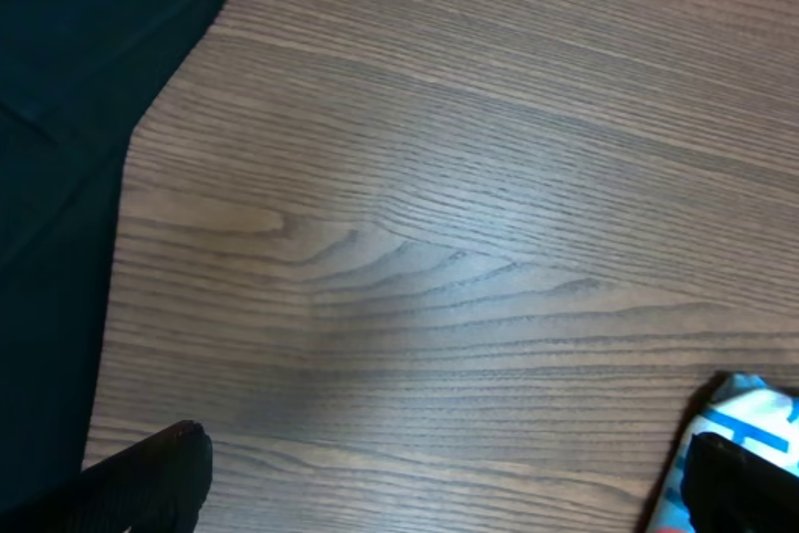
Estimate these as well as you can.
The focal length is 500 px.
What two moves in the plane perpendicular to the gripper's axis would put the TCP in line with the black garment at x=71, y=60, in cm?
18.5 left and 6.1 up
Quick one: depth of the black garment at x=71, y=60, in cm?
23.9
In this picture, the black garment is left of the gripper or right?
left
